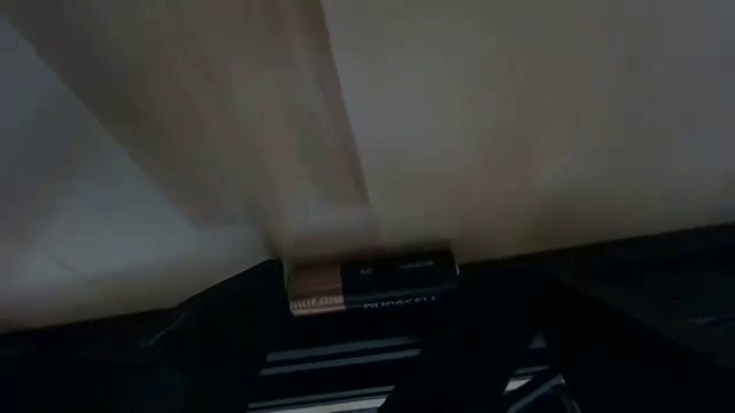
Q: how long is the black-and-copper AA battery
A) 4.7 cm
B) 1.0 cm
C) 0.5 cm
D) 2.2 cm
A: A
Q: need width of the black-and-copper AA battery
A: 1.3 cm
